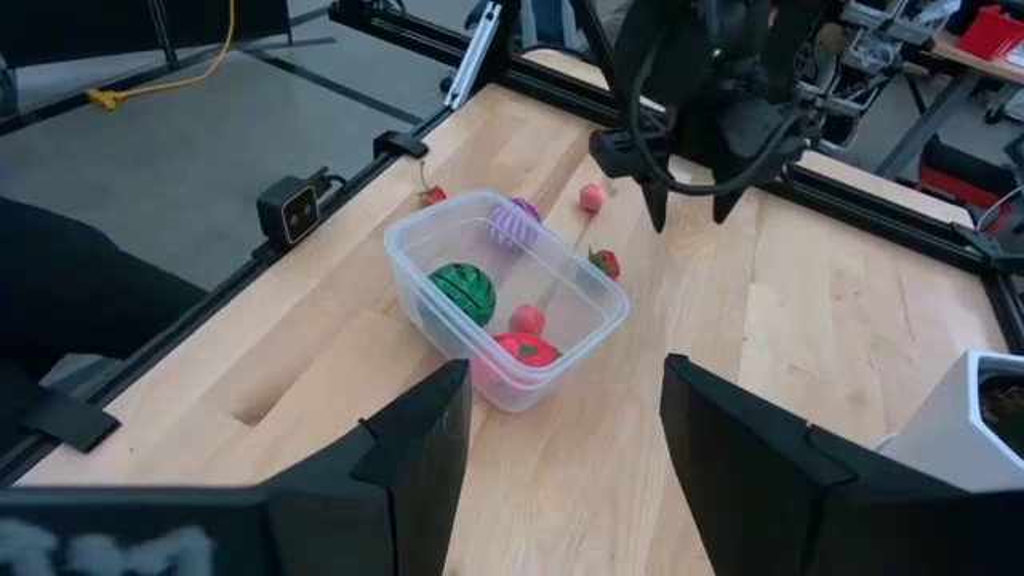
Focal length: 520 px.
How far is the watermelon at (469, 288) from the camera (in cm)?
39.8
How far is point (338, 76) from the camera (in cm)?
225.6
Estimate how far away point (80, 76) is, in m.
1.882
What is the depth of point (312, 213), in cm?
47.2
